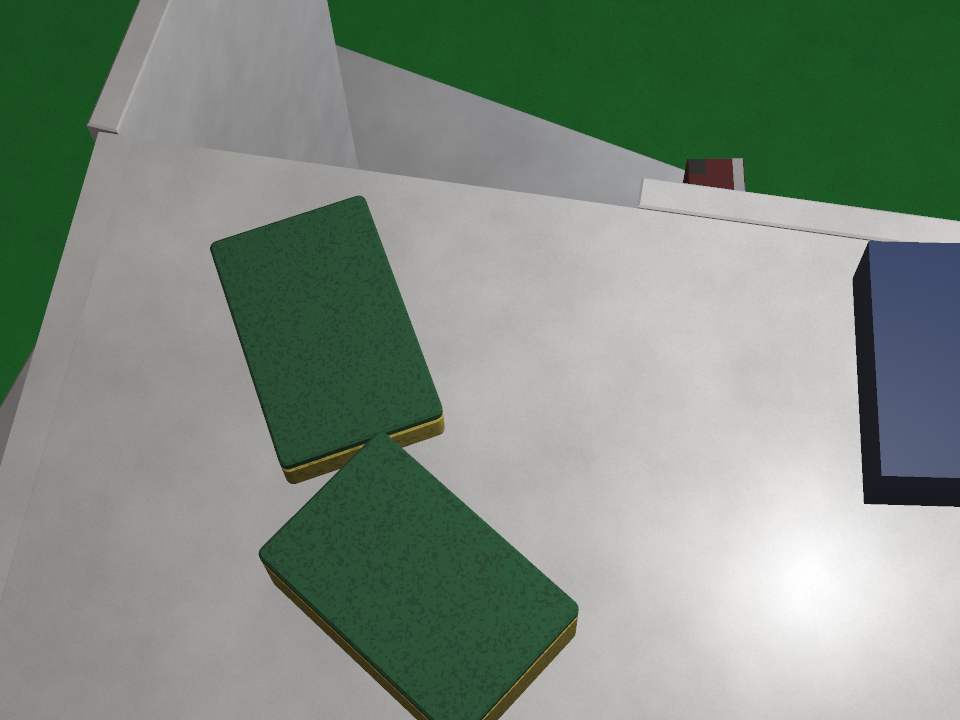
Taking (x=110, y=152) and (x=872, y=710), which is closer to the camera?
(x=872, y=710)

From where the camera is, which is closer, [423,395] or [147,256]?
[423,395]

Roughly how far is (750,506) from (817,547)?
0.029 meters

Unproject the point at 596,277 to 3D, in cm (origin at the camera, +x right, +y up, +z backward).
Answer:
(4.7, 3.3, -66.5)

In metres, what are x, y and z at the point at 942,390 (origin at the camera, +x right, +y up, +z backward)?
(0.169, -0.011, -0.607)

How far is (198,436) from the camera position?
25.31 inches

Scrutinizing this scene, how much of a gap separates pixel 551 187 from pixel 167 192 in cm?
64.3

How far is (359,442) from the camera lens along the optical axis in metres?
0.616

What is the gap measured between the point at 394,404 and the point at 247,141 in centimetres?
30.7

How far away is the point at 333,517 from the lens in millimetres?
590

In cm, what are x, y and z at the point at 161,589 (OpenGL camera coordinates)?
(-11.9, -8.6, -62.0)

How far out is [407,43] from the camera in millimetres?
2359

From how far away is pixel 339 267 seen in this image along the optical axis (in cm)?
64.2

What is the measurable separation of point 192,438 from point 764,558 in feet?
0.731

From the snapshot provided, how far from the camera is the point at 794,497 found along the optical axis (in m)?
0.628

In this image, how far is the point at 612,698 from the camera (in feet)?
1.971

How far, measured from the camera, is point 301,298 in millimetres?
637

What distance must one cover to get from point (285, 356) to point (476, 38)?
1791mm

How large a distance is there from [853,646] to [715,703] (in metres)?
0.055

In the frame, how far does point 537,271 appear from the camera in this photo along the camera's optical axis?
2.187ft
